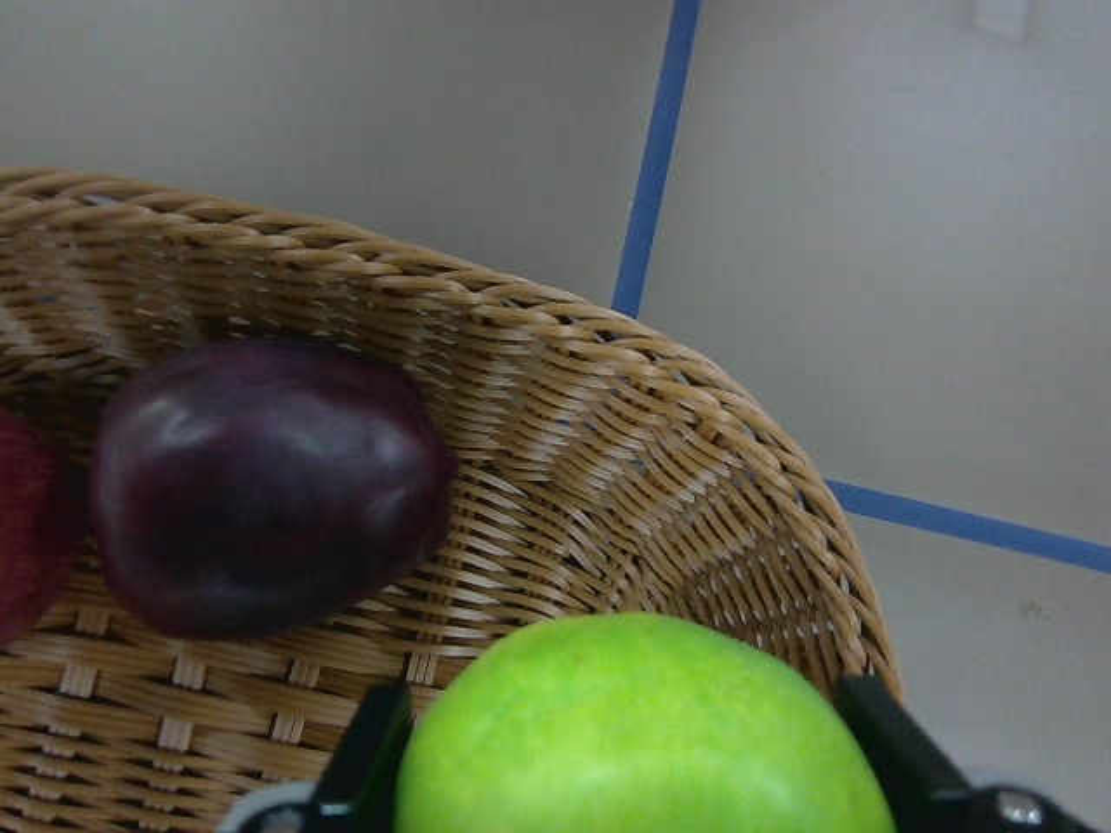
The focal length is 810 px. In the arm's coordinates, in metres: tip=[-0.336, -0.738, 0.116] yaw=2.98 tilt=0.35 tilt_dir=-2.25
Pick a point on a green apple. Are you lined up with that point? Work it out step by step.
Green apple: at (643, 719)
Spot straight below the gripper: (619, 709)
Gap right in the image ~ -0.006 m, after correcting for the viewing angle (in raw pixels, the point is right of the landing spot)
Gap up in the image ~ 0.003 m
Image right, in the arm's axes = (cos(yaw), sin(yaw)) = (cos(2.98), sin(2.98)) = (-0.987, 0.161)
Image up, in the arm's axes = (-sin(yaw), cos(yaw)) = (-0.161, -0.987)
Move = gap right * image right + gap up * image up = -0.006 * (-0.987, 0.161) + 0.003 * (-0.161, -0.987) = (0.005, -0.004) m
New position = tip + move = (-0.336, -0.738) + (0.005, -0.004) = (-0.331, -0.742) m
Length of the move = sqrt(0.005**2 + (-0.004)**2) = 0.006 m
Lined up (within 0.02 m)? 0.006 < 0.02, so yes
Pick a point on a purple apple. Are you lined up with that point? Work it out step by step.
Purple apple: at (262, 488)
Spot straight below the gripper: (619, 709)
Gap right in the image ~ -0.077 m
Gap up in the image ~ 0.047 m
Image right, in the arm's axes = (cos(yaw), sin(yaw)) = (cos(2.98), sin(2.98)) = (-0.987, 0.161)
Image up, in the arm's axes = (-sin(yaw), cos(yaw)) = (-0.161, -0.987)
Move = gap right * image right + gap up * image up = -0.077 * (-0.987, 0.161) + 0.047 * (-0.161, -0.987) = (0.068, -0.059) m
New position = tip + move = (-0.336, -0.738) + (0.068, -0.059) = (-0.268, -0.797) m
Length of the move = sqrt(0.068**2 + (-0.059)**2) = 0.090 m
Lined up (within 0.02 m)? 0.090 >= 0.02, so no
